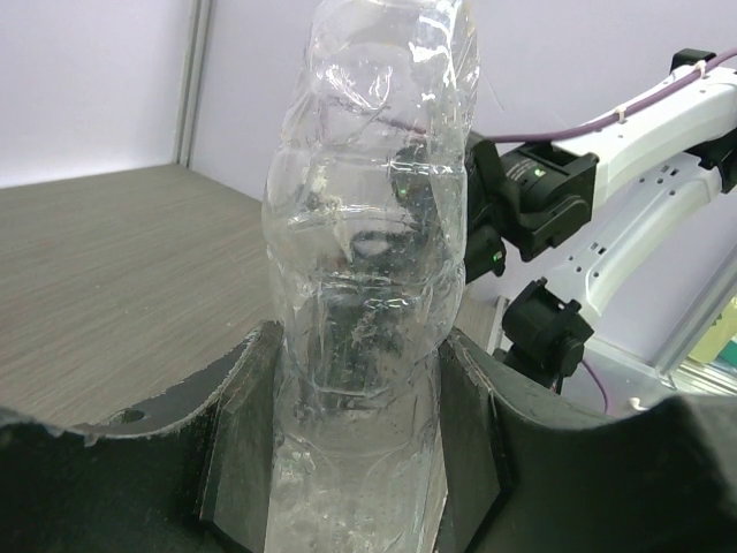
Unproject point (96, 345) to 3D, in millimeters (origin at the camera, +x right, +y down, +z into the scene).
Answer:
(-261, 63, 428)

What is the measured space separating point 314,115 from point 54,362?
0.41m

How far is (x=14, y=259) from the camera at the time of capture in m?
0.50

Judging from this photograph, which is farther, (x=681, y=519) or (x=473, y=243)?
(x=473, y=243)

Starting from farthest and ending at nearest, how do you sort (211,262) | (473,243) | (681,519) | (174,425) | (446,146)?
(211,262), (473,243), (446,146), (174,425), (681,519)

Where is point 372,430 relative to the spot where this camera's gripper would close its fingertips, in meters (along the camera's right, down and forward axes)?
(0.004, 0.024, -0.023)

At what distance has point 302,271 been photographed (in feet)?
0.38

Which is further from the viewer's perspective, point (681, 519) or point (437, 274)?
point (437, 274)

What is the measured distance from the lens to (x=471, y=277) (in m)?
0.35

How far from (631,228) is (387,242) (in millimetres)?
440

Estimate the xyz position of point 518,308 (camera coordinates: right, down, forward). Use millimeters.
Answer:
(166, 32, 504)

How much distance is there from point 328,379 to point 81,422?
1.078ft

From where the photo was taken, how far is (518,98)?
70.2 centimetres

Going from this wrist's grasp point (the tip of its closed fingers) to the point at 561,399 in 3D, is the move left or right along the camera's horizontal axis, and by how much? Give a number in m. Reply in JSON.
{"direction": "right", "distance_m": 0.040}

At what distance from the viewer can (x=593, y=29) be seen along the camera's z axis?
25.13 inches

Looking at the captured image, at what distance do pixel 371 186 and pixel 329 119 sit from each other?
19mm

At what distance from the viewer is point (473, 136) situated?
300 mm

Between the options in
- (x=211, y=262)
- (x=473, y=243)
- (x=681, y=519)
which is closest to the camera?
(x=681, y=519)

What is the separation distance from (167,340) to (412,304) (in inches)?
16.18

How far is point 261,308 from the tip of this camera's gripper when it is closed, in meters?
0.44

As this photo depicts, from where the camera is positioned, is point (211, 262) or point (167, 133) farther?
point (167, 133)

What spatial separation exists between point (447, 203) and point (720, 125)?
1.385 feet

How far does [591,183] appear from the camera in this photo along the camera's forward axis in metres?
0.35

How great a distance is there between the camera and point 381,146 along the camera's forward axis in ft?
0.36

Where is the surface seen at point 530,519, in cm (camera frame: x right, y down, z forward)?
(2.4, 3.6, 6.7)

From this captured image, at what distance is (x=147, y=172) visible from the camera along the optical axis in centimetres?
83.6

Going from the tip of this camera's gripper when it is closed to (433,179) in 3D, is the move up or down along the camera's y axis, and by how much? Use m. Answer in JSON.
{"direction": "up", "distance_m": 0.044}
